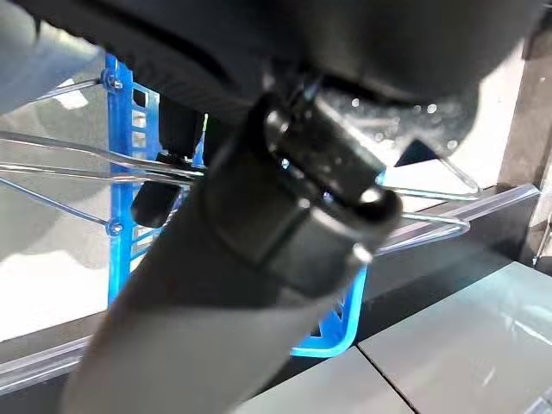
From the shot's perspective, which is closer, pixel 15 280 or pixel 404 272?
pixel 15 280

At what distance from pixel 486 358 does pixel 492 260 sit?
0.42 metres

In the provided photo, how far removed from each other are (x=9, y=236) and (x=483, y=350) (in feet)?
3.77

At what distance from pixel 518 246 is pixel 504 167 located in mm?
315

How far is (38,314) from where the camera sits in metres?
0.52

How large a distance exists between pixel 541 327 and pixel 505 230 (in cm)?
32.5

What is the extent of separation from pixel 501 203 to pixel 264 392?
946 mm

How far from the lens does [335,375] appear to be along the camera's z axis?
693mm

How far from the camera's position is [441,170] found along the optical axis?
87.7 centimetres

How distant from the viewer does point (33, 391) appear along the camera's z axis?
16.82 inches

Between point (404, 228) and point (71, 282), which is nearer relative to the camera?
point (71, 282)

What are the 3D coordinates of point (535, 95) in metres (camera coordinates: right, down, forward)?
(0.894, -0.426, 0.875)

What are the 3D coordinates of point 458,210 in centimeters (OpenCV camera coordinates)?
(58.9, -2.6, 84.1)

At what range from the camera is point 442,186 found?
35.99 inches

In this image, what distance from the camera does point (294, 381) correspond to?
0.68 meters

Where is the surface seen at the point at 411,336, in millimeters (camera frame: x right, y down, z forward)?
(403, 357, 775)

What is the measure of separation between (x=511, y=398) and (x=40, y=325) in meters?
1.07

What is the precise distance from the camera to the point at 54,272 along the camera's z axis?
0.51 meters

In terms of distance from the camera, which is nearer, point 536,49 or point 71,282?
point 71,282

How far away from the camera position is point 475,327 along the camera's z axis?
30.96 inches

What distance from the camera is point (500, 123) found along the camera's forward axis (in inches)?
36.21
